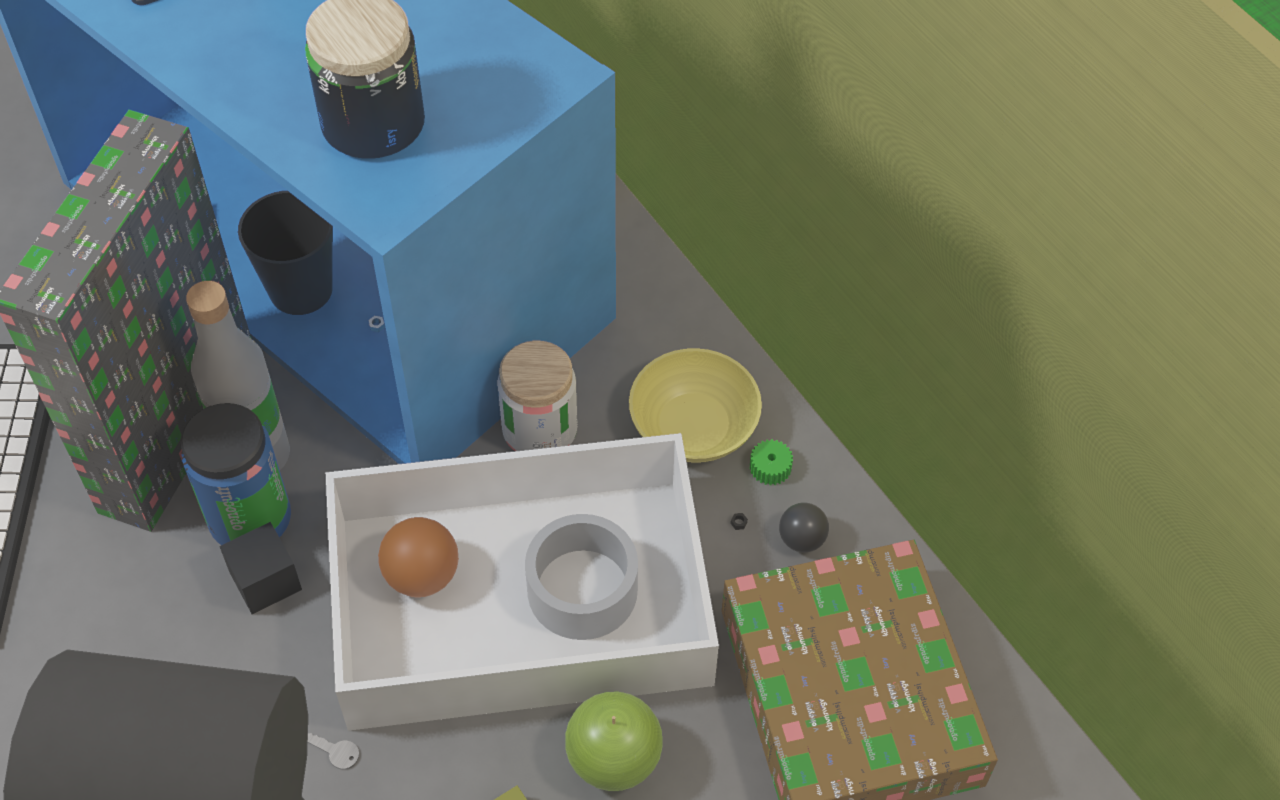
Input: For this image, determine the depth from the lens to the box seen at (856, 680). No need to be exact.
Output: about 1.4 meters
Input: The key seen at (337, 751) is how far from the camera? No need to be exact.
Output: about 1.4 meters
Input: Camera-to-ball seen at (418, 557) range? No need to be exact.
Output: about 1.5 meters
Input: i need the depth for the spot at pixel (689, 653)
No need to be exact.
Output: about 1.4 meters
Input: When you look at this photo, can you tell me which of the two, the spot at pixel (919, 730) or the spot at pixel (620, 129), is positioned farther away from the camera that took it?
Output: the spot at pixel (620, 129)
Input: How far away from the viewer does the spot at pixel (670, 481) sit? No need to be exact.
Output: about 1.6 meters
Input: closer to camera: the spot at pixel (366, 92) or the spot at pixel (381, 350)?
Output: the spot at pixel (366, 92)
